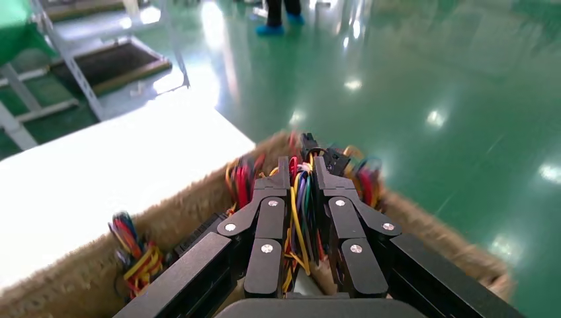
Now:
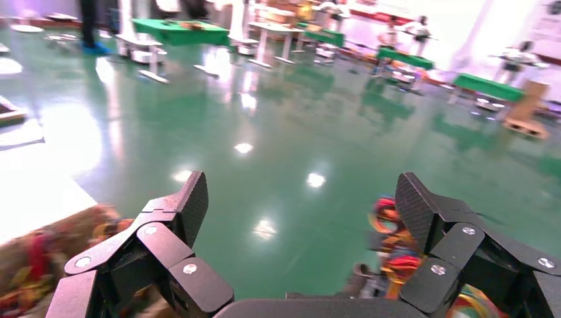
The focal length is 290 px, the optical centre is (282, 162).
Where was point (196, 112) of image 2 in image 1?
[312, 47]
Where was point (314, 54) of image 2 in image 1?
out of view
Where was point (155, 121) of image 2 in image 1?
[272, 60]
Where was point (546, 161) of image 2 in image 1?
out of view
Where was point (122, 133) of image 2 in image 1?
[243, 75]
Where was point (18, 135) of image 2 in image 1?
[166, 82]
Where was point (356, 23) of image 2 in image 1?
out of view
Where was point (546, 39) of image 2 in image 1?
out of view
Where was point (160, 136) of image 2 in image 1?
[279, 75]
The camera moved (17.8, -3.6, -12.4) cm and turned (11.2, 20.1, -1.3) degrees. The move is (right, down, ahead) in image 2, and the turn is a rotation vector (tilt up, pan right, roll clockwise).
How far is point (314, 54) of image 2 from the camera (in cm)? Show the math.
Match in image 1: out of view, so can't triangulate
Depth by eye: about 601.9 cm
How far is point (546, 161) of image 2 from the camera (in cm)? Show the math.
Match in image 1: out of view, so can't triangulate
Depth by eye: about 345.1 cm
